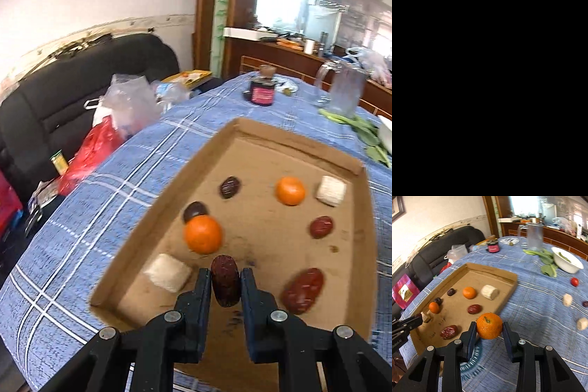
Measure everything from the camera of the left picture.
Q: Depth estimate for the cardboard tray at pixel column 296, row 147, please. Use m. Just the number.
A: 0.287
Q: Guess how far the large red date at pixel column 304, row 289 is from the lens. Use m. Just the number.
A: 0.154
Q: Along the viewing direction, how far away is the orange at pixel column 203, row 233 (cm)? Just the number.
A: 17.4
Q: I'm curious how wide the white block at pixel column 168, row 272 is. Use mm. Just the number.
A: 31
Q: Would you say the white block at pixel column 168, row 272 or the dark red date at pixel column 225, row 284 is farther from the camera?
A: white block
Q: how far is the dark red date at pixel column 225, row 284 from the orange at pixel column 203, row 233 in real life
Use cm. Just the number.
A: 6.8
